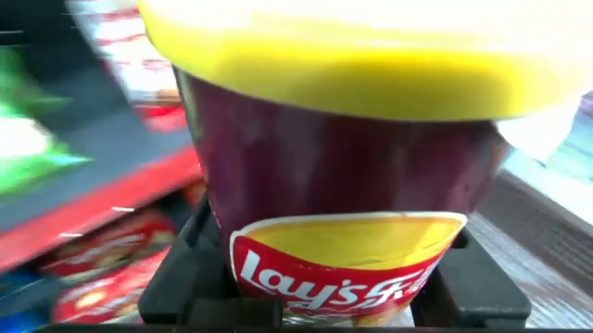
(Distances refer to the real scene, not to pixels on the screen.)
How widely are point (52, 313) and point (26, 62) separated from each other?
0.455 meters

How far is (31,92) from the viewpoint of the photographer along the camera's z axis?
0.384 meters

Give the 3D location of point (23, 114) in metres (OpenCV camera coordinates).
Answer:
(-0.310, -0.058, 0.346)

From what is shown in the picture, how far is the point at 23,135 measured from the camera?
0.342 metres

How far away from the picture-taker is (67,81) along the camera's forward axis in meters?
0.454

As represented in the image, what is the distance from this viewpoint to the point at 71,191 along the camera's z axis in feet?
1.224

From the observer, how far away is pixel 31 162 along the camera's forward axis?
1.148 feet

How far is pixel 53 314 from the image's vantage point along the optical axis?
55.9cm

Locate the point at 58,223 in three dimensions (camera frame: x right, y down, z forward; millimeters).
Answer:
(-279, 69, 357)

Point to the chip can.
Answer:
(343, 185)

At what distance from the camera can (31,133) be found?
346 mm

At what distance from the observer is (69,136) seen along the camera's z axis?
401 mm
